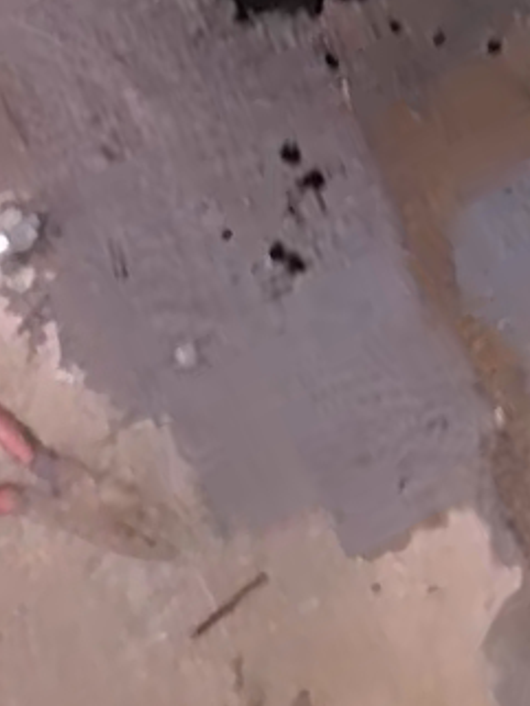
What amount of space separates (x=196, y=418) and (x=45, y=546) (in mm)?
92

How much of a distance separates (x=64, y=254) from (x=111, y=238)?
25 mm

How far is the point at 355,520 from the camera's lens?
23.02 inches

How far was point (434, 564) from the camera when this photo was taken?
58.1 centimetres

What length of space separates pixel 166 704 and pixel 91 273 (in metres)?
0.21

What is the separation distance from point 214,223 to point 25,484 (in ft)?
0.52

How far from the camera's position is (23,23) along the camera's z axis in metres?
0.65

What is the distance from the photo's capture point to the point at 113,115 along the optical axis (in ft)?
2.09

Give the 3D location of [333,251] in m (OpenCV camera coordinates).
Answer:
(0.034, -0.051, 0.620)

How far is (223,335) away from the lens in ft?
2.00

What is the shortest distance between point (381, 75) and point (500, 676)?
0.30 meters

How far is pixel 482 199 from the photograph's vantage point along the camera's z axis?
623 millimetres

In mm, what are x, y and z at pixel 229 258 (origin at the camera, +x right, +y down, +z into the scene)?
(-18, -48, 620)

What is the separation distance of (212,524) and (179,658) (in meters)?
0.06

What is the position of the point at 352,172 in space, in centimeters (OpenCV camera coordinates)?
(4.5, -9.3, 62.8)

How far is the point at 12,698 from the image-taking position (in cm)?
56.8

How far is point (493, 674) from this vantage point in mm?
570

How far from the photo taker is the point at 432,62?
0.65 meters
